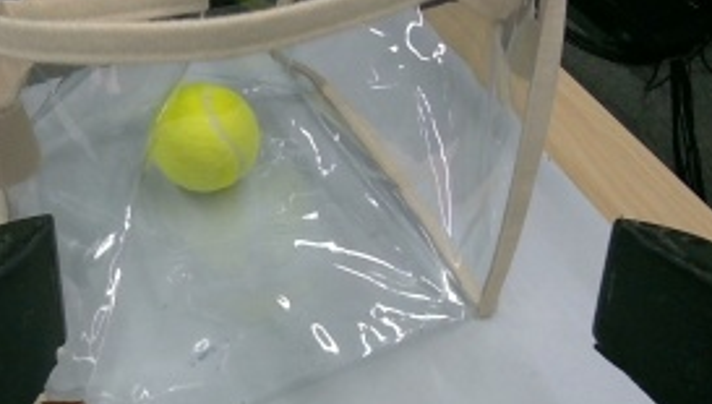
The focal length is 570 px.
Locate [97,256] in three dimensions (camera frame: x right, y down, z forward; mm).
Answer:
(-153, 33, 319)

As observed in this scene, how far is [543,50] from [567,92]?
0.945 feet

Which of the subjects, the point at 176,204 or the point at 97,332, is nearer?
the point at 97,332

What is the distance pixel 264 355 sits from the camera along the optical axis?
0.991 feet

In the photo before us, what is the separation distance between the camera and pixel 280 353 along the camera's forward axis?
304mm

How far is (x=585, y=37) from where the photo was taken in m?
1.60

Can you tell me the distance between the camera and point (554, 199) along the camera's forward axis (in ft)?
1.31

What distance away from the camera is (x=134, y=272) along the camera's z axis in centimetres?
31.8

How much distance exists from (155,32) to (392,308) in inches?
9.14

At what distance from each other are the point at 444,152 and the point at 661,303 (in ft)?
1.08

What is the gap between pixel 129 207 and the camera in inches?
13.49

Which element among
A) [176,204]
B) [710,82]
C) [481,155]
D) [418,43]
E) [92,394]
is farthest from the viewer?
[710,82]

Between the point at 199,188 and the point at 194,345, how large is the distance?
0.344 feet

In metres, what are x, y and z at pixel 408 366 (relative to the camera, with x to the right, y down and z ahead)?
(0.027, 0.089, 0.313)

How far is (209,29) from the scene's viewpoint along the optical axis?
0.14 meters

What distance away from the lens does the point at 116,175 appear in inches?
13.93

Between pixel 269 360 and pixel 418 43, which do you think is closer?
pixel 269 360

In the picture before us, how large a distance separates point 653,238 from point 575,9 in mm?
1721

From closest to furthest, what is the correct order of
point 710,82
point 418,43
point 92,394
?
1. point 92,394
2. point 418,43
3. point 710,82

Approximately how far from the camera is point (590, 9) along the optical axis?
160.4cm

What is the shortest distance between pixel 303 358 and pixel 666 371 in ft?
0.78

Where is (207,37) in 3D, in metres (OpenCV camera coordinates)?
(-0.037, -0.041, 0.137)

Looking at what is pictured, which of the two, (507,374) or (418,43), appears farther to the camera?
(418,43)
